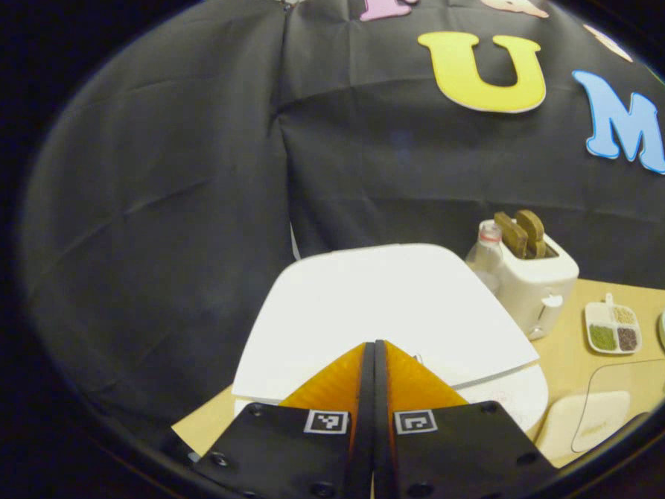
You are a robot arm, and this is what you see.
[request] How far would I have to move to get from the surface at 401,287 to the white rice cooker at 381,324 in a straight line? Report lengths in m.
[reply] About 0.07 m apart.
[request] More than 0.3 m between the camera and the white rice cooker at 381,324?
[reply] nope
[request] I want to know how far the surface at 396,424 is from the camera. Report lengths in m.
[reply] The surface at 396,424 sits about 0.06 m away.
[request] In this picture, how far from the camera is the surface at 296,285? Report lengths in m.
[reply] That's 0.29 m.
